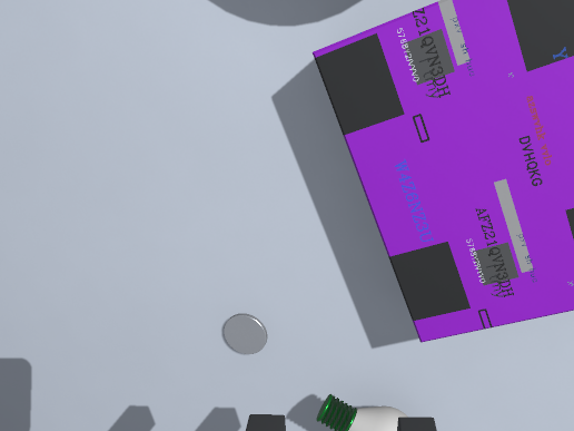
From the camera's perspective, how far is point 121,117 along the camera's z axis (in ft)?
0.715

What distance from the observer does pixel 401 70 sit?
0.162 meters

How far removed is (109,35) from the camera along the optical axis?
20.8cm

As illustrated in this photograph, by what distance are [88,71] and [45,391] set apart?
6.24 inches

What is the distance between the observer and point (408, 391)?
22.3 cm

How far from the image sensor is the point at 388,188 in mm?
175

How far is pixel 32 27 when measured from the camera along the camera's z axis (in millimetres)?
216

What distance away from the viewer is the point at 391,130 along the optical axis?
16.9 centimetres

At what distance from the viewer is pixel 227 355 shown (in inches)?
9.54

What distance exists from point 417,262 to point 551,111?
6.1cm

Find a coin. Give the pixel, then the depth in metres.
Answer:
[245, 333], 0.233 metres

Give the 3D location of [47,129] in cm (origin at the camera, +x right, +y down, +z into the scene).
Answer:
(-9.4, -3.4, 22.9)

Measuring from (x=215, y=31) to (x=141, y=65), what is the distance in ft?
0.104

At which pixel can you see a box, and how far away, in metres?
(528, 144), 0.159 metres

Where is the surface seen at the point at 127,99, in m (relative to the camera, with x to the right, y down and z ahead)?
(-0.059, -0.043, 0.215)
